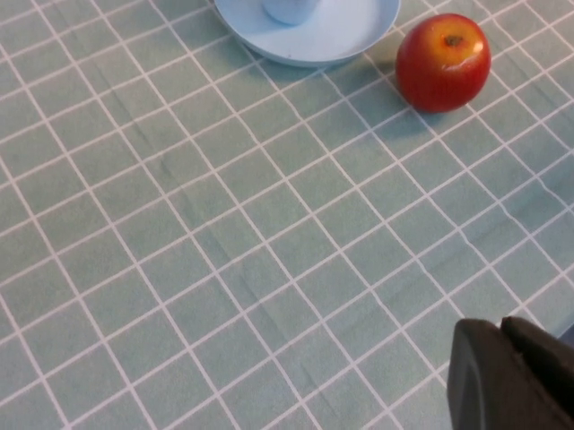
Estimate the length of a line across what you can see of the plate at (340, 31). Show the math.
Physical size ~ 14.5 cm
Edges: (233, 34), (384, 34)
Size in the image = 384 - 233 = 151 px
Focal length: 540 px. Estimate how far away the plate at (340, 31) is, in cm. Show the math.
Distance from the camera = focal length * physical size / size in the image = 540 * 14.5 / 151 = 51.9 cm
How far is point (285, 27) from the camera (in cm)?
53.8
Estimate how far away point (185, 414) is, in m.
0.392
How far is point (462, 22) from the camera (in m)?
0.481
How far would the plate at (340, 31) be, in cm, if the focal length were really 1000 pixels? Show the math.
Distance from the camera = focal length * physical size / size in the image = 1000 * 14.5 / 151 = 96.0 cm
